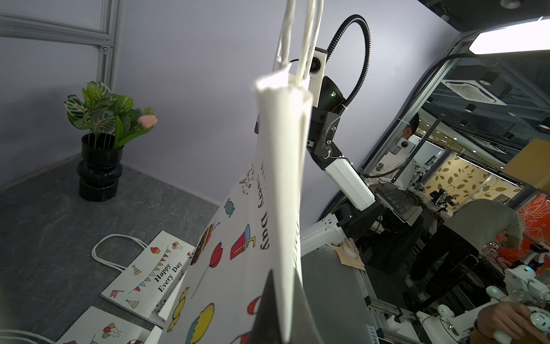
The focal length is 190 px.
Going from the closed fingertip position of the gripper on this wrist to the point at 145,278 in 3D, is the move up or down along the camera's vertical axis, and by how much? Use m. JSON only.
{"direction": "down", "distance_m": 0.212}

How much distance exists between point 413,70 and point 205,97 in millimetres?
732

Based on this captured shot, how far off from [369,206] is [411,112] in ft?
1.399

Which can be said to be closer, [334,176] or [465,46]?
[334,176]

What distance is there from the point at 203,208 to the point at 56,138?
49.4cm

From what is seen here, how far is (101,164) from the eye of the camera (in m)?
0.552

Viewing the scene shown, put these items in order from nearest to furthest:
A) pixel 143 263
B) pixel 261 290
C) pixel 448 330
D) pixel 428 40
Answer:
pixel 261 290 → pixel 143 263 → pixel 428 40 → pixel 448 330

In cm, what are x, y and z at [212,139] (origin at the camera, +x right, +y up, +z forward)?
(-25.1, 10.9, 75.1)

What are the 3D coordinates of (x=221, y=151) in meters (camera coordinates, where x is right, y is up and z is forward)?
(-0.224, 0.068, 0.769)

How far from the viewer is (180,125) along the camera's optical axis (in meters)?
0.732

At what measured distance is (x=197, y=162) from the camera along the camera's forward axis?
30.88 inches

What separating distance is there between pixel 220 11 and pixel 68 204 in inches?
27.60

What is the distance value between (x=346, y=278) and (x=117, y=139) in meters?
0.983

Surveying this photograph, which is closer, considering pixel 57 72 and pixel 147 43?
pixel 57 72

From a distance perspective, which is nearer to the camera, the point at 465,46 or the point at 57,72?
the point at 57,72

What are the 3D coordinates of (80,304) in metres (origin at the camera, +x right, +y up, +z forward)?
(-0.419, -0.268, 0.410)

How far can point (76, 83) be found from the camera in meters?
0.600

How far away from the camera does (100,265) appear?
477 millimetres

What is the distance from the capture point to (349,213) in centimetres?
52.8

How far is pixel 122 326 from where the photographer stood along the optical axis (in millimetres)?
406

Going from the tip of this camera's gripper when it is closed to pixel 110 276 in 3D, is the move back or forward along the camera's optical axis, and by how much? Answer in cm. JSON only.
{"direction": "forward", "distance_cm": 37.3}

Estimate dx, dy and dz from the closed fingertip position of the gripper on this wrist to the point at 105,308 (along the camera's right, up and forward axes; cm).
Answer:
(-37.8, -23.4, 32.8)

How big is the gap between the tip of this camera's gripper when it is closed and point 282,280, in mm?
23

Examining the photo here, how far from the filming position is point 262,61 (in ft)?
2.152

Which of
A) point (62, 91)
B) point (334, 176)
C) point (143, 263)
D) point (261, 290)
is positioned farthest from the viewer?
point (62, 91)

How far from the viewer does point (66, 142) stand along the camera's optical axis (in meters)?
0.642

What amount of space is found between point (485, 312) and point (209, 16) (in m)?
1.278
